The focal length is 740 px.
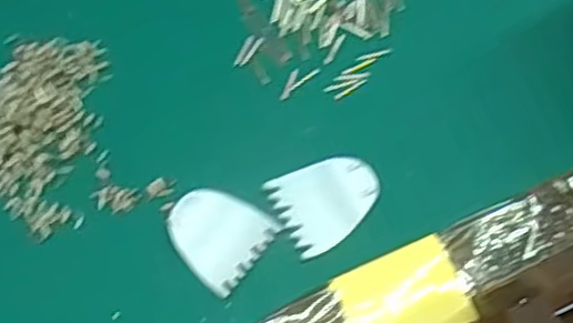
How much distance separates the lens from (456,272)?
1.029ft

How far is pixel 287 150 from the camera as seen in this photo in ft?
1.123

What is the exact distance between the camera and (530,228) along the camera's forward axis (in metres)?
0.318

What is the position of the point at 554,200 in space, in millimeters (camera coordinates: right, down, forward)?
(119, 17, 321)

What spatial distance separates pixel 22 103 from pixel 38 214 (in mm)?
53

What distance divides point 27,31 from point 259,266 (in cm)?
16.4

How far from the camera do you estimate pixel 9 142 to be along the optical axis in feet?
1.147

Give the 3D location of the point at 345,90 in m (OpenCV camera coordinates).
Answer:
(0.028, -0.033, 0.348)

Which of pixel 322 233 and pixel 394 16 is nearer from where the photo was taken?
pixel 322 233

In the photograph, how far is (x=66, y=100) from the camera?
0.354m

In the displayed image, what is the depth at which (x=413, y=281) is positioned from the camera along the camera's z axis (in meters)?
0.311

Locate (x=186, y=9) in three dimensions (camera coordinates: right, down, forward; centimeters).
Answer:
(-4.9, -7.4, 36.5)

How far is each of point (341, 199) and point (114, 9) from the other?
0.146 metres

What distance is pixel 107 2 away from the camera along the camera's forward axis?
0.369m

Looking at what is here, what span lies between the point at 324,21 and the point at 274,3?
0.026 meters

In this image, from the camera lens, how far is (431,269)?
312 millimetres

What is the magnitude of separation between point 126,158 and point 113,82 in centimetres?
3.8

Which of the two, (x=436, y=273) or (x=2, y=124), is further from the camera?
(x=2, y=124)

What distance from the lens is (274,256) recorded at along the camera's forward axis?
1.063 feet

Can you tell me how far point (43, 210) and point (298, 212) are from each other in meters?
0.118
